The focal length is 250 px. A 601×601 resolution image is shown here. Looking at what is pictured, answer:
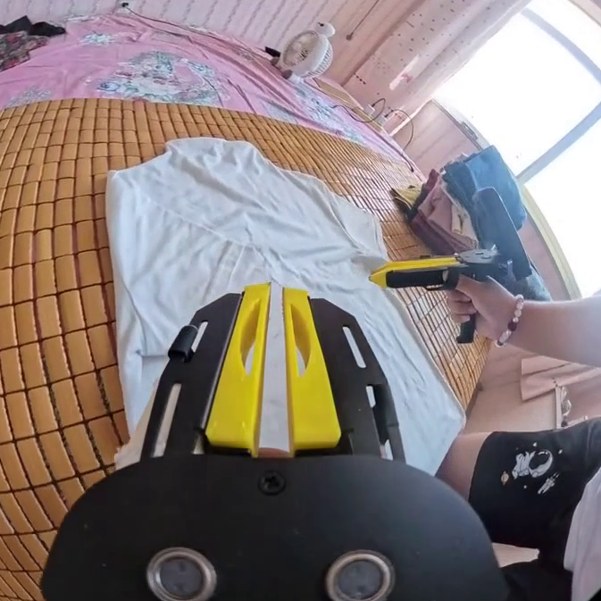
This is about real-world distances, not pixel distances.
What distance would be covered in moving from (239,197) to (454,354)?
0.529 meters

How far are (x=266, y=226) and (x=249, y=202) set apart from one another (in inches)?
1.78

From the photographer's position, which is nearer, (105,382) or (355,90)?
(105,382)

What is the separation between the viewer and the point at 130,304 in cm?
20.0

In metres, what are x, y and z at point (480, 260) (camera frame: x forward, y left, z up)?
(0.244, -0.206, 0.042)

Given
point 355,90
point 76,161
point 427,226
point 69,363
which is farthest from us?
point 355,90

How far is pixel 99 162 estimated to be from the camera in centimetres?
23.1

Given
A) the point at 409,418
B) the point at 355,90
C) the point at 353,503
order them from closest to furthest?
the point at 353,503, the point at 409,418, the point at 355,90

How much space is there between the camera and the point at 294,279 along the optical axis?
32.8 centimetres

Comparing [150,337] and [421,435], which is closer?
[150,337]

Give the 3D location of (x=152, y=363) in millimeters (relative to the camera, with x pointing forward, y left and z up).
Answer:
(192, 128, -56)

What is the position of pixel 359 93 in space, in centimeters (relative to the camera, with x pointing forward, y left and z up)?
(151.3, -48.8, 157.6)

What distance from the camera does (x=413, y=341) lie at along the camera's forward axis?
0.421m

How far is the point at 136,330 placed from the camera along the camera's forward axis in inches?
7.65

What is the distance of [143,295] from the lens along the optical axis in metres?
0.210

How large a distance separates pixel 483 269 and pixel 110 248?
39.2 cm

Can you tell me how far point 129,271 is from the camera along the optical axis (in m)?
0.209

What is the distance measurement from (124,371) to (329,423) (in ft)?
0.624

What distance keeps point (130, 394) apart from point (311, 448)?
0.182 m

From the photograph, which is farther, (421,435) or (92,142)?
(421,435)

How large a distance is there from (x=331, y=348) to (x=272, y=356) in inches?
7.43

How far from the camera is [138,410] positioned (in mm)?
170

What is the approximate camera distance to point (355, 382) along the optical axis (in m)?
0.078
